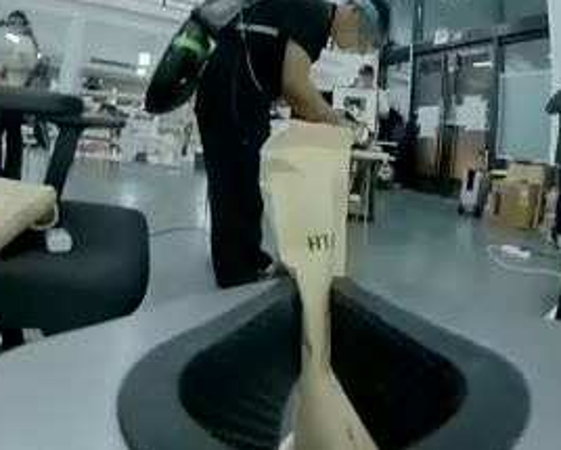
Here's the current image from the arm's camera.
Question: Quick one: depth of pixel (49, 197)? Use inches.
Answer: 23.1 inches

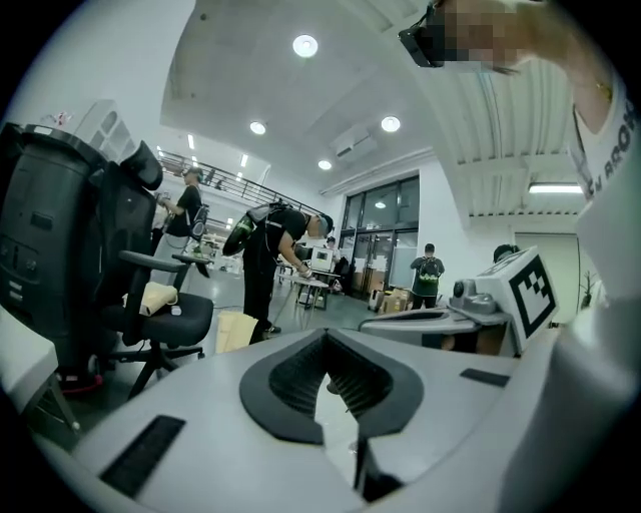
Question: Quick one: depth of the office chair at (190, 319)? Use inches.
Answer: 20.6 inches

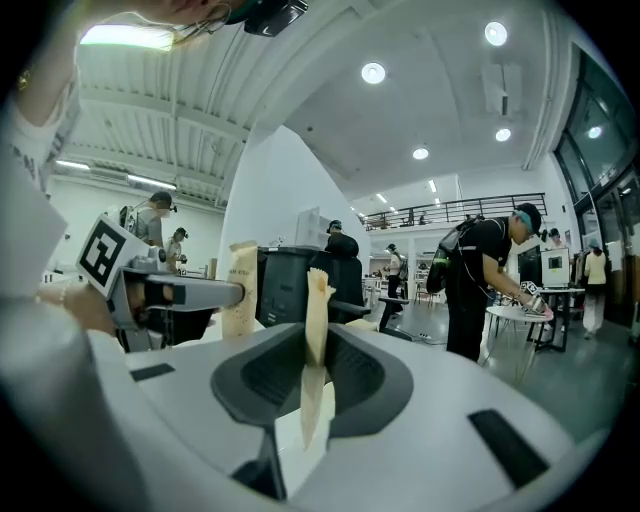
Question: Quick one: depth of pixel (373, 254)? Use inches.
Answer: 250.3 inches

